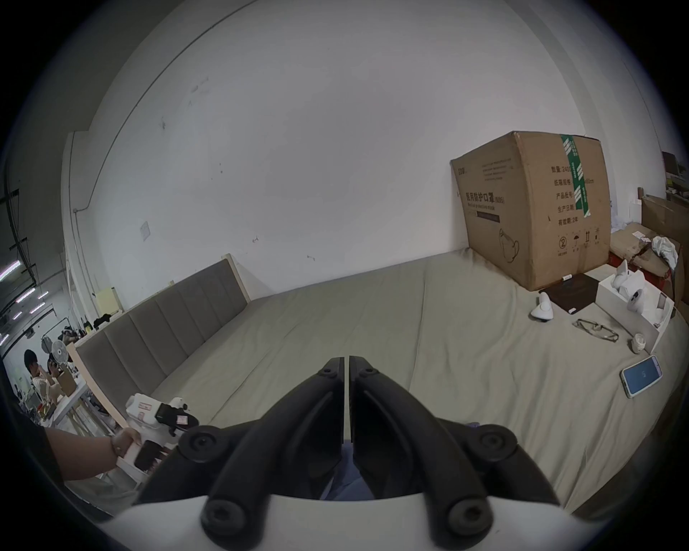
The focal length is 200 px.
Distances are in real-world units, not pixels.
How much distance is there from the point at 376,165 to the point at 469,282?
0.748m

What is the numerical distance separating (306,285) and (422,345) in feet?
3.102

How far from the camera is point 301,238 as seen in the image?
118.7 centimetres

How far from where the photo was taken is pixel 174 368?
0.690 metres

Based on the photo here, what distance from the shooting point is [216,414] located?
0.406 m

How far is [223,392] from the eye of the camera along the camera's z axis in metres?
0.492

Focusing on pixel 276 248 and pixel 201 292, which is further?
pixel 276 248

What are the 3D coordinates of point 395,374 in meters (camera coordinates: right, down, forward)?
(0.117, 0.224, 0.419)

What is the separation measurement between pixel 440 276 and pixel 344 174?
0.717 metres

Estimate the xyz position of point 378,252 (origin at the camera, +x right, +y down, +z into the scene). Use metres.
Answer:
(0.197, -0.131, 1.144)

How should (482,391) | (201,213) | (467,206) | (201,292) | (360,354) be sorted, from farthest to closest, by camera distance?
(201,213) > (201,292) > (467,206) > (360,354) > (482,391)

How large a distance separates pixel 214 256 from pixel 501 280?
1.724 meters

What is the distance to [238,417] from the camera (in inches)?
15.44

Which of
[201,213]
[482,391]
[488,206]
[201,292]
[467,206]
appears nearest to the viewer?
[482,391]

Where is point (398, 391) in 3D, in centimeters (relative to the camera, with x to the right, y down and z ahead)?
(2.2, 4.6, 7.2)

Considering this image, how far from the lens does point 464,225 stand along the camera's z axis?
39.51 inches

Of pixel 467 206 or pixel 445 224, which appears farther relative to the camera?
pixel 445 224

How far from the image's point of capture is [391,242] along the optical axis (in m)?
1.111

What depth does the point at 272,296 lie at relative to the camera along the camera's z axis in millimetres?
1307

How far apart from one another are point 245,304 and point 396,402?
57.79 inches

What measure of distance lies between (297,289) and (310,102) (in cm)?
114.7

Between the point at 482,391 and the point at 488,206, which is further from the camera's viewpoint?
the point at 488,206

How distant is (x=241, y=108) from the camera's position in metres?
0.928
